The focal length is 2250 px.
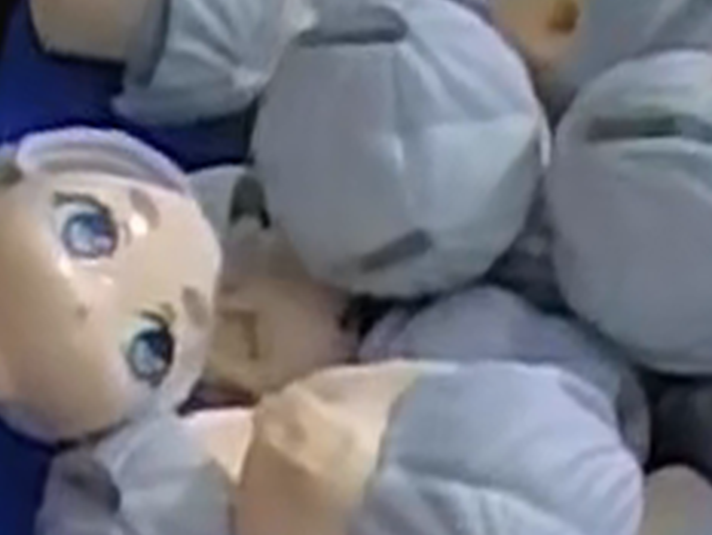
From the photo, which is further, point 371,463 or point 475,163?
point 475,163

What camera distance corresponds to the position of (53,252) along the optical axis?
0.16 metres

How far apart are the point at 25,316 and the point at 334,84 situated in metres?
0.04

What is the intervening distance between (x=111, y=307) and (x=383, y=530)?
0.03 meters

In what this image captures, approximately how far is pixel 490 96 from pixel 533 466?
0.126 ft

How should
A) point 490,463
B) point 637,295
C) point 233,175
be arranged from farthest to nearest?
1. point 233,175
2. point 637,295
3. point 490,463

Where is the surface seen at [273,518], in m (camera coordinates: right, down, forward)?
(-0.006, 0.018, 0.160)

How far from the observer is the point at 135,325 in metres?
0.16

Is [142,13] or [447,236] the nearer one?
[447,236]

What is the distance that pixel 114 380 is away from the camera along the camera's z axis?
0.546 feet

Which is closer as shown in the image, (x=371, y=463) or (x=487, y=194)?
(x=371, y=463)

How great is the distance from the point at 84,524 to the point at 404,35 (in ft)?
0.15

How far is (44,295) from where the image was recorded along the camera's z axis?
0.16 m

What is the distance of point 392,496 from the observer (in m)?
0.15

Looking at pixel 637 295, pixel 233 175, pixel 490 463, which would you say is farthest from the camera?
pixel 233 175

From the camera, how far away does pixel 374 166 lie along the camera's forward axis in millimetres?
183

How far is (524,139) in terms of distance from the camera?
18.2 cm

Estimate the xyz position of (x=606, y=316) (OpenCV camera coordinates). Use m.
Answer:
(0.020, 0.004, 0.180)

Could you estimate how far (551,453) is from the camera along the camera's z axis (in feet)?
0.51

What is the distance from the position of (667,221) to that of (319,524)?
0.119ft

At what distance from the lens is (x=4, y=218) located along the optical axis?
0.17m

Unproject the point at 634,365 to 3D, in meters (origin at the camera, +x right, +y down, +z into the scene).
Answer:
(0.022, 0.008, 0.184)

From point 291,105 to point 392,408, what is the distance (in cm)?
4.0
